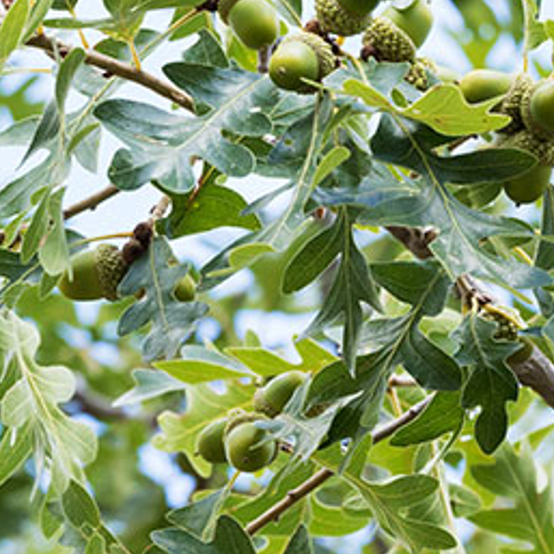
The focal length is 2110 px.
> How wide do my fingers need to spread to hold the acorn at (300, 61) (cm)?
2 cm
